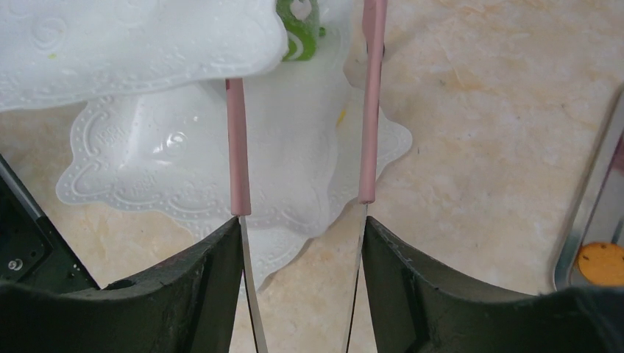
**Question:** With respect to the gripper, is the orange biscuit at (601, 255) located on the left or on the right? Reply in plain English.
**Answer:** Right.

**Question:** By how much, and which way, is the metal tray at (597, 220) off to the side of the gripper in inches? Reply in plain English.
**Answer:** 11.2 inches to the right, more or less.

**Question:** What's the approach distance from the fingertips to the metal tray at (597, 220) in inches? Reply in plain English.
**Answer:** Roughly 3.4 inches.

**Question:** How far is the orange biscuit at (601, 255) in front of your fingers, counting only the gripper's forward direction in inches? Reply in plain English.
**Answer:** Something like 2.1 inches.

